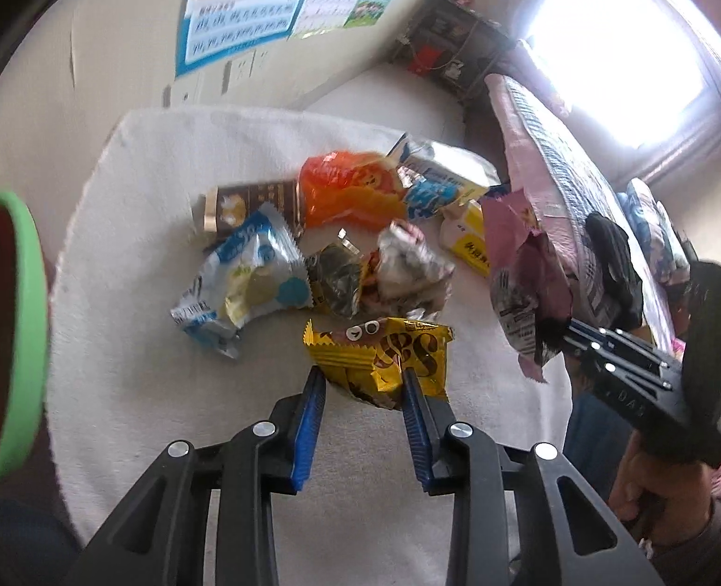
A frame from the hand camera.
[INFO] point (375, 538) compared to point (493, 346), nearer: point (375, 538)
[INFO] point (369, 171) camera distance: 23 cm
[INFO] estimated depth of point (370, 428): 19 cm
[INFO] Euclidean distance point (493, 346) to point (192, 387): 27 cm
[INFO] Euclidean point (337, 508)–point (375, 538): 4 cm
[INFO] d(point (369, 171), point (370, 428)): 20 cm
